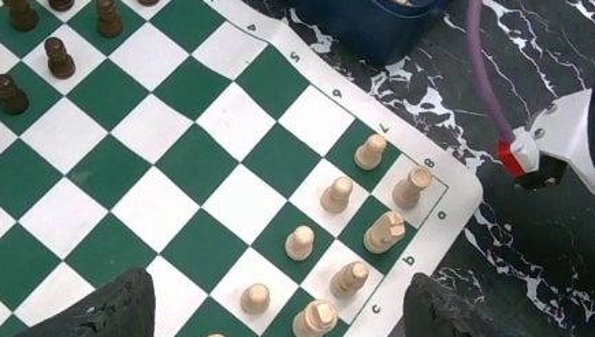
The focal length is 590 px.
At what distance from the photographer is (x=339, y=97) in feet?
1.283

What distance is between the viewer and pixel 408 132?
38.9cm

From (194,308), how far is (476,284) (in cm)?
17.0

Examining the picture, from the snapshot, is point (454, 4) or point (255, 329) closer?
point (255, 329)

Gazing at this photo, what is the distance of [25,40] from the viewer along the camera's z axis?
37.2cm

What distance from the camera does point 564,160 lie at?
293 millimetres

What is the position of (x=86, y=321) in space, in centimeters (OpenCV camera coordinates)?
(-3.8, 2.7, 10.3)

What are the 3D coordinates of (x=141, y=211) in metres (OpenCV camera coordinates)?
(-0.090, 0.025, 0.340)

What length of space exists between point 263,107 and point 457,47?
0.486 feet

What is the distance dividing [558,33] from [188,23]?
268mm

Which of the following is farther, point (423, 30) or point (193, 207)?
point (423, 30)

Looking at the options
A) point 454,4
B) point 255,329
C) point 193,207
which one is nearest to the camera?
point 255,329

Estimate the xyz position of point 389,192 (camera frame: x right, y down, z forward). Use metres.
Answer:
(0.057, 0.015, 0.371)

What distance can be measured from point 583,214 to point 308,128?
18.9 cm

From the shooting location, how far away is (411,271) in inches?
13.90

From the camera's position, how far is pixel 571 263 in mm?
373

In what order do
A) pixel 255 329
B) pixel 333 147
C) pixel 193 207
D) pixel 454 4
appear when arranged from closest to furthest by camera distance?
pixel 255 329, pixel 193 207, pixel 333 147, pixel 454 4

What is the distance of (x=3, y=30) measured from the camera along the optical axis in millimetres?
372

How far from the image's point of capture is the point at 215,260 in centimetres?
33.6

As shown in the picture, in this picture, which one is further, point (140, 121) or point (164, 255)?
point (140, 121)

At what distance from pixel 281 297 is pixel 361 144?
108 mm

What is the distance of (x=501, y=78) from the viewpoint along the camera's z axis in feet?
1.374

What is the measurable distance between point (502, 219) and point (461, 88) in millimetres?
95
